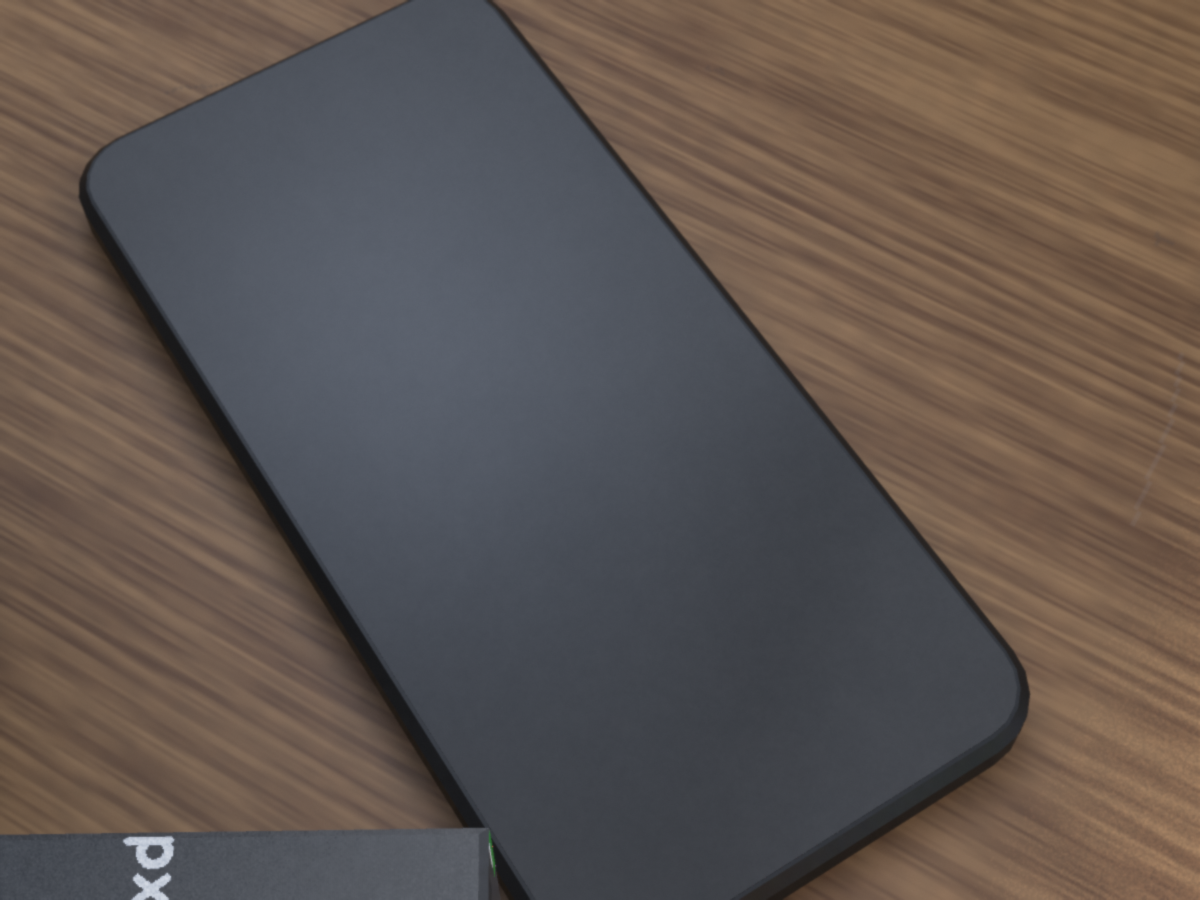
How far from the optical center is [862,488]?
0.945 feet

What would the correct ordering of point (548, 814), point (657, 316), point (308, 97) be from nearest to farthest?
point (548, 814) < point (657, 316) < point (308, 97)

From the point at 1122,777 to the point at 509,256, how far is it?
0.114 meters

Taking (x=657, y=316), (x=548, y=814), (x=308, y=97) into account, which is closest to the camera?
(x=548, y=814)

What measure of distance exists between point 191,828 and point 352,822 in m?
0.021

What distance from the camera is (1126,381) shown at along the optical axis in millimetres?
306

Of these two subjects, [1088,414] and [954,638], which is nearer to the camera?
[954,638]

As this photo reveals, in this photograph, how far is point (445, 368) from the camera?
0.978 feet

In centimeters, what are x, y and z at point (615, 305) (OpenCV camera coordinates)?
(0.2, -2.1, 30.3)

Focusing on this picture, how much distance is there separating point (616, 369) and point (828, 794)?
69 mm

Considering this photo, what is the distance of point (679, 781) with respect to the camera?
0.267m

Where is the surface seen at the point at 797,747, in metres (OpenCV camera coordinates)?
(0.026, 0.038, 0.269)

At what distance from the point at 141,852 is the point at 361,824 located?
9.9 cm

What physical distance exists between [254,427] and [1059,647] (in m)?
0.116

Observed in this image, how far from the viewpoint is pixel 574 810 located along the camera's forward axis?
0.265m

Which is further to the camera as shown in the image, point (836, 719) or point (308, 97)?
point (308, 97)

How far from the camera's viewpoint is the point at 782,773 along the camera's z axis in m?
0.268

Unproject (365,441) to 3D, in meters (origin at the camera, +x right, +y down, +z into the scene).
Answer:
(-0.033, -0.001, 0.292)

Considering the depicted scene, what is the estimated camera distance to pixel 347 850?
175 mm

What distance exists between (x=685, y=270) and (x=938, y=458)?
46 mm

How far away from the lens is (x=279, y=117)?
0.321 m

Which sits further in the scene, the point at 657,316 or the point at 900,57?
the point at 900,57

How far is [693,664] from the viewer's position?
10.83 inches
